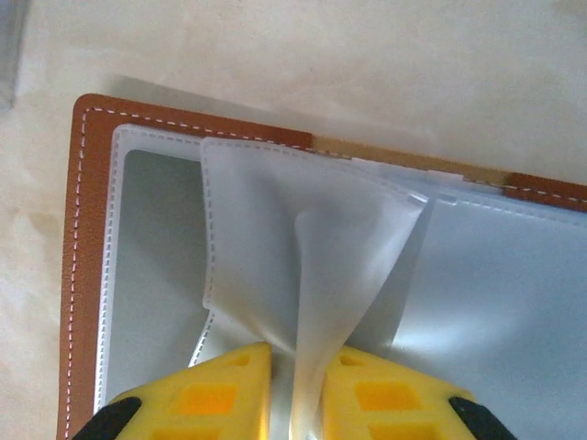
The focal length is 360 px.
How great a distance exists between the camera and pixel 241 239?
3.21 inches

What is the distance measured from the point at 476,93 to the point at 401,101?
0.64 inches

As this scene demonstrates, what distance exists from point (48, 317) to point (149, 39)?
86mm

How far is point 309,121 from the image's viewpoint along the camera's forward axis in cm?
8.6

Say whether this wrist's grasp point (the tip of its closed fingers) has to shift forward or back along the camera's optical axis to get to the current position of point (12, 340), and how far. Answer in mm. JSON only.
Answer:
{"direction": "forward", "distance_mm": 19}

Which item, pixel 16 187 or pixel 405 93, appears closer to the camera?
pixel 405 93

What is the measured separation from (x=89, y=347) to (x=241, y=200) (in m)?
0.065

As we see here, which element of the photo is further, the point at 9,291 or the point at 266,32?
the point at 9,291

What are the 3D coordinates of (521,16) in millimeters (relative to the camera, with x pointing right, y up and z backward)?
(48, 44, -75)

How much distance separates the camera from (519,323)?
0.254ft

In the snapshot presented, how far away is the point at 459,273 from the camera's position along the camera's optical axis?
7.7 centimetres

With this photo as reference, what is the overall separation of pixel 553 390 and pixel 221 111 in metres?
0.100

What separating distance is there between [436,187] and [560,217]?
2.7cm

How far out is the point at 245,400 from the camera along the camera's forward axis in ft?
0.208

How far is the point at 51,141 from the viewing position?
0.099 meters

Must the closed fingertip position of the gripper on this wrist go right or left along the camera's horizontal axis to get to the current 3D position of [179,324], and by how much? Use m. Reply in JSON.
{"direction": "left", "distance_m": 0.030}

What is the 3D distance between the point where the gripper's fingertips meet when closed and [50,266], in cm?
7.7

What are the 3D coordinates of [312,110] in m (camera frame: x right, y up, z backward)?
(0.004, 0.027, -0.086)

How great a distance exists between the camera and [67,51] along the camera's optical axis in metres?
0.094

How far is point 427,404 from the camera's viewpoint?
0.202ft

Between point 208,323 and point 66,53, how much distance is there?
8.0 cm

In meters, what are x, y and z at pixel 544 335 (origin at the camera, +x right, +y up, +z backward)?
(0.054, -0.024, -0.077)

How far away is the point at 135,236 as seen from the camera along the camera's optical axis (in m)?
0.091

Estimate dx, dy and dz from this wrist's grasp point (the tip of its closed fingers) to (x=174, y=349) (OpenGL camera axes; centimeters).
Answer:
(-3.2, 0.2, -0.1)
